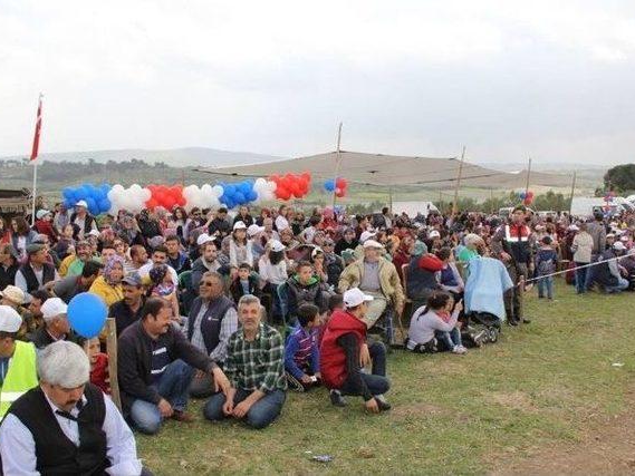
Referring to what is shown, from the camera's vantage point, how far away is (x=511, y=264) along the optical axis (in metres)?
11.1

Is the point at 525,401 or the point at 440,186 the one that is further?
the point at 440,186

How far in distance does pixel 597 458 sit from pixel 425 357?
123 inches

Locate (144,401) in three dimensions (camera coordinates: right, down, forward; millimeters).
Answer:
(-1387, 1316, 5401)

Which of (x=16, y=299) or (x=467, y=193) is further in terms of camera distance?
(x=467, y=193)

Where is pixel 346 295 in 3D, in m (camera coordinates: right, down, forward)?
(0.25, 0.50, 5.82)

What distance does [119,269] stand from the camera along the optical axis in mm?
6525

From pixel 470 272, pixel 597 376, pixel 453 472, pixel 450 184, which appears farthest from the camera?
pixel 450 184

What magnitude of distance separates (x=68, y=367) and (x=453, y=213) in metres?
17.7

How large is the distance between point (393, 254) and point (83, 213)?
17.7ft

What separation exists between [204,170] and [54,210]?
4483mm

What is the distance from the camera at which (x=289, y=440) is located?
17.6 ft

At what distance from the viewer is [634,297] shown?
13.0 metres

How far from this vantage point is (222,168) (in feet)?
62.6

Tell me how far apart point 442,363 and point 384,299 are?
1072 mm

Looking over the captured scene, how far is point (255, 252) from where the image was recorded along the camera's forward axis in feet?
32.8

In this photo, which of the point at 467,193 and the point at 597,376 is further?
the point at 467,193

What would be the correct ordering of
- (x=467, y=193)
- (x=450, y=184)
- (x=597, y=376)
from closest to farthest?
1. (x=597, y=376)
2. (x=450, y=184)
3. (x=467, y=193)

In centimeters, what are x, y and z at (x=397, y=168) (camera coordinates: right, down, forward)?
(247, -213, 2084)

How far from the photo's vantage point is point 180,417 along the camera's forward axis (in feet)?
18.8

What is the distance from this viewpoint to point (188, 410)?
6.04 meters

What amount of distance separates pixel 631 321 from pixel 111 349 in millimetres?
8437

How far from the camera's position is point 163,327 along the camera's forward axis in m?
5.27
